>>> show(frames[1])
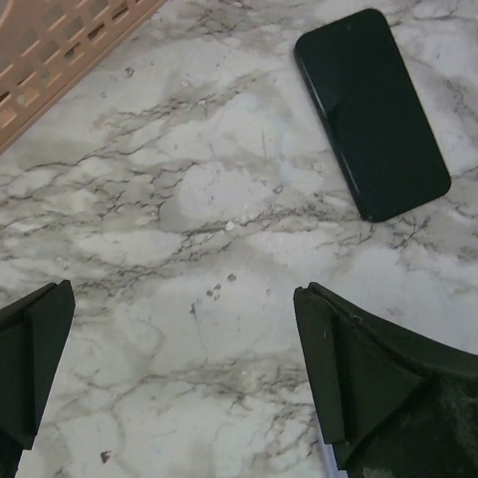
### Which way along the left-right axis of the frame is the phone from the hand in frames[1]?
right

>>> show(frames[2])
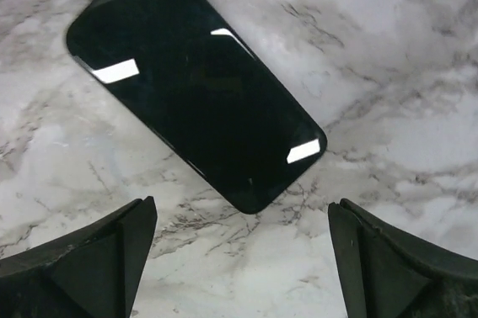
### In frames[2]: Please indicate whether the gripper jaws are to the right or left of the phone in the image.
right

